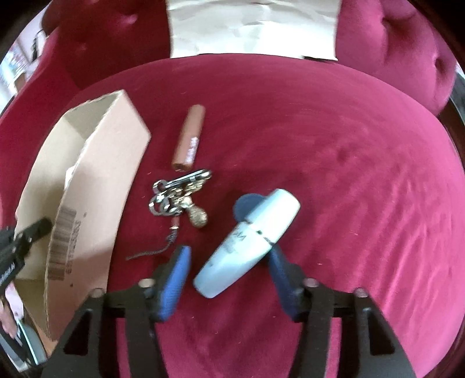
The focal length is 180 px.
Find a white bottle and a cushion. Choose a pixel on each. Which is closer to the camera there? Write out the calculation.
White bottle: pixel (254, 236), depth ≈ 10.7 cm
Cushion: pixel (373, 169), depth ≈ 13.4 cm
Comparison: 10.7 < 13.4
Answer: white bottle
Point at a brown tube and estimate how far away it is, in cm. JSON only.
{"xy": [184, 155], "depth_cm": 14.4}
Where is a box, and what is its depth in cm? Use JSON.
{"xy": [84, 168], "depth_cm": 9.3}
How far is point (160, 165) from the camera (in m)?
0.158
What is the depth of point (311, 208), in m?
0.131
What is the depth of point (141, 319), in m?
0.053
